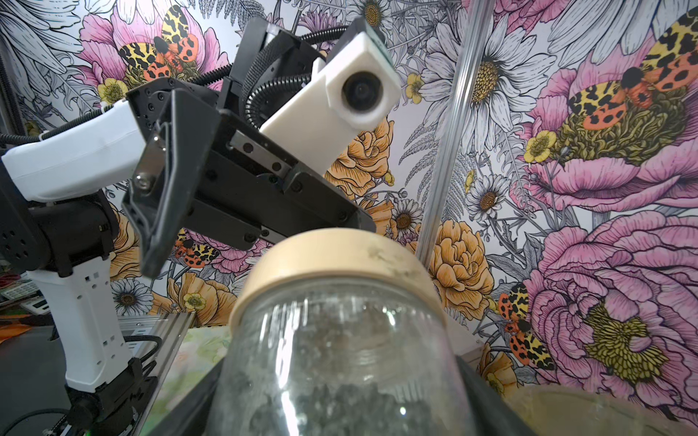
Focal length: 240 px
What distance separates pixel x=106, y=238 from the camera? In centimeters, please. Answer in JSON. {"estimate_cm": 34.5}
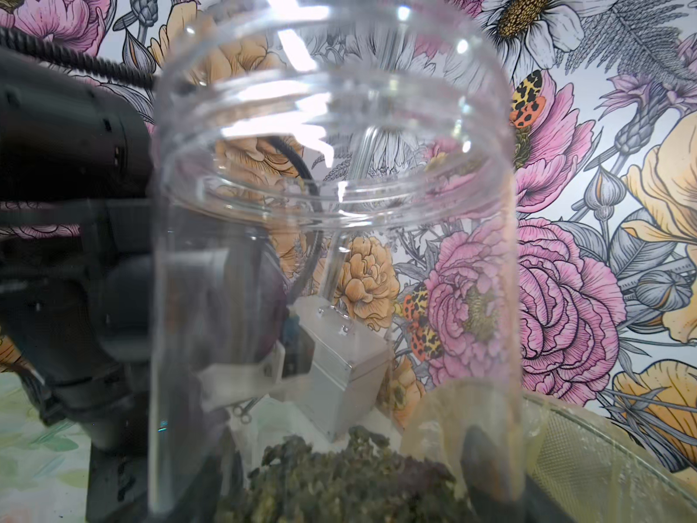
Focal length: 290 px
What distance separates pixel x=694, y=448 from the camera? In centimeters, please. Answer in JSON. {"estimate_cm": 35.1}
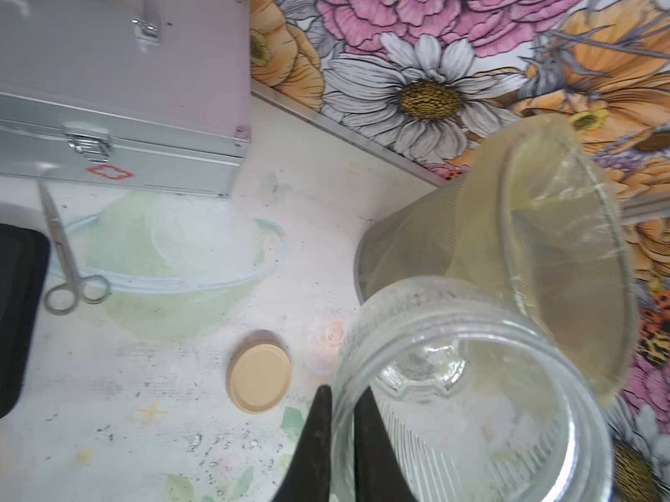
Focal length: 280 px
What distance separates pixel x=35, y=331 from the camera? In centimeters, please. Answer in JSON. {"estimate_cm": 29.7}
